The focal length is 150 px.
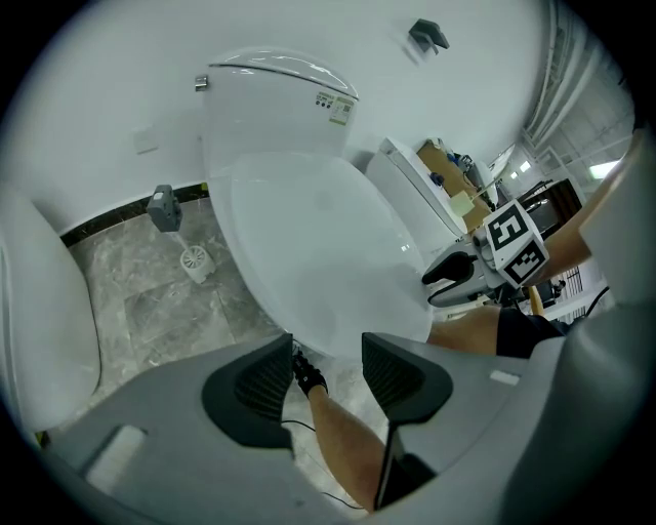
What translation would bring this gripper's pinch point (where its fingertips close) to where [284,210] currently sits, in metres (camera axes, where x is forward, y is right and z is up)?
(0.135, -0.079, 0.135)

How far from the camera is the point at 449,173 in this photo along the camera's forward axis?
0.997 m

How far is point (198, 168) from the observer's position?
50.3cm

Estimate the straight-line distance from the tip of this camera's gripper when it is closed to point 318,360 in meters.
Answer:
0.582

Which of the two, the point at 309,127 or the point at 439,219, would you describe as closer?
the point at 309,127

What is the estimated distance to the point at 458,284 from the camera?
19.5 cm

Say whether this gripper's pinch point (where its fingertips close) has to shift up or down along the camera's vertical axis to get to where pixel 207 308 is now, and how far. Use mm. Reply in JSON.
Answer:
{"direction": "down", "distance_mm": 130}

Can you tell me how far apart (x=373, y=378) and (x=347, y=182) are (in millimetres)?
370

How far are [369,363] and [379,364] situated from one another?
0.038 feet

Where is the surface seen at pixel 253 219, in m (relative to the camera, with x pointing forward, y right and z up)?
(0.214, -0.110, 0.059)

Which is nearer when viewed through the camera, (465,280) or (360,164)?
(465,280)

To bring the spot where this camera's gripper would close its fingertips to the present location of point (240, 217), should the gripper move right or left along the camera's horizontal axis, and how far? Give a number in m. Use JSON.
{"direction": "left", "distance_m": 0.136}

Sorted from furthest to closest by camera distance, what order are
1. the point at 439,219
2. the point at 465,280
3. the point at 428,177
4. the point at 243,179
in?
the point at 428,177
the point at 439,219
the point at 243,179
the point at 465,280

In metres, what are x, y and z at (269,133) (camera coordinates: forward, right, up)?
(0.287, -0.135, 0.291)

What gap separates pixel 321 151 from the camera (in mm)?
399

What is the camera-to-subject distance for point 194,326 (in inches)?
17.05

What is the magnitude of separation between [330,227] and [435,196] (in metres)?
0.684

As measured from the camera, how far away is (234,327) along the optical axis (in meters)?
0.501

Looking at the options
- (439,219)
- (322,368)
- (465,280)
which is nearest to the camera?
(465,280)

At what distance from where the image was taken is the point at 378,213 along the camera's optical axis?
1.108 ft

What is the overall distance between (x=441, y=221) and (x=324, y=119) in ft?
2.289

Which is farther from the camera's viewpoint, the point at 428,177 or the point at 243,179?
the point at 428,177

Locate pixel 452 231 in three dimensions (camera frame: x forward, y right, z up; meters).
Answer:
(0.668, 0.648, 0.148)

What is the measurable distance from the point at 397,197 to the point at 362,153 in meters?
0.431

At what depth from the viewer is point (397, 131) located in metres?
0.837

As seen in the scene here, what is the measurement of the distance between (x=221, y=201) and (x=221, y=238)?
454 millimetres

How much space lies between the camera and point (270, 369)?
0.066 meters
